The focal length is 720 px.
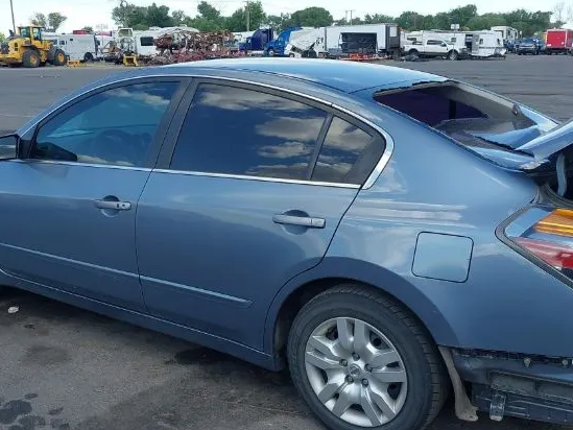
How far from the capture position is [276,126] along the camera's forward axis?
3.41 metres

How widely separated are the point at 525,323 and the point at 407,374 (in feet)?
1.74

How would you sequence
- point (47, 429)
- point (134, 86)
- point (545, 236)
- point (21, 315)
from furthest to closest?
1. point (21, 315)
2. point (134, 86)
3. point (47, 429)
4. point (545, 236)

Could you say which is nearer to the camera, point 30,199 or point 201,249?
point 201,249

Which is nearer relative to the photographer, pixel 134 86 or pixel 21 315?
pixel 134 86

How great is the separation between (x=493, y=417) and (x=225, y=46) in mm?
61711

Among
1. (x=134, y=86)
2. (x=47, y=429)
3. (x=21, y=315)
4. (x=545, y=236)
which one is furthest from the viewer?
(x=21, y=315)

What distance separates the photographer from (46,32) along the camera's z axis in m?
64.4

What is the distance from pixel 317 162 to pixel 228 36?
64080 millimetres

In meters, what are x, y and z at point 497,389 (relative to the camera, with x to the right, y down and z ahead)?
(0.82, 0.68, 2.81)

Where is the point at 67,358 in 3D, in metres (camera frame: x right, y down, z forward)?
(-1.26, 0.82, 4.07)

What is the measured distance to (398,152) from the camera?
9.97ft

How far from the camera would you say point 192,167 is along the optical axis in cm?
357

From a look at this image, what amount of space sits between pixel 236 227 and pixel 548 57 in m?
72.0

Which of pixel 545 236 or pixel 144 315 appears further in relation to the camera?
pixel 144 315

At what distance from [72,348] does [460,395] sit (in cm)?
237

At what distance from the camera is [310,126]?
330 centimetres

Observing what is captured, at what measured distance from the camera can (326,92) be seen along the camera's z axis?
3330 millimetres

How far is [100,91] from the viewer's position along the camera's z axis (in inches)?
161

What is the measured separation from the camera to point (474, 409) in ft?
9.67

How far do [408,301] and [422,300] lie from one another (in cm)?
6

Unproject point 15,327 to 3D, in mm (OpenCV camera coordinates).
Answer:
(-1728, 713, 4525)

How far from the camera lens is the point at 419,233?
2.86m
